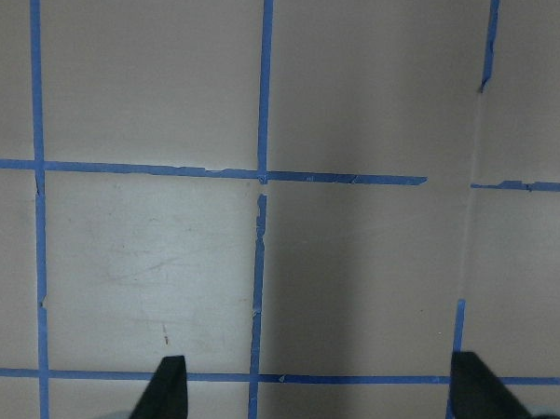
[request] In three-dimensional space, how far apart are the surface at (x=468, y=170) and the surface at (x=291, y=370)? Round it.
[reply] 12 in
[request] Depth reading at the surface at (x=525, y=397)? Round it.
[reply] 21 in
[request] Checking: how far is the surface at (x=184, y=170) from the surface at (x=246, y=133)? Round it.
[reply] 3 in
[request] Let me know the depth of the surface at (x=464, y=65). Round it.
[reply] 19 in
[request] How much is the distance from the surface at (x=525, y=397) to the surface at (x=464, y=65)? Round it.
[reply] 16 in
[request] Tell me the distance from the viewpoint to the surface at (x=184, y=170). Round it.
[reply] 19 in
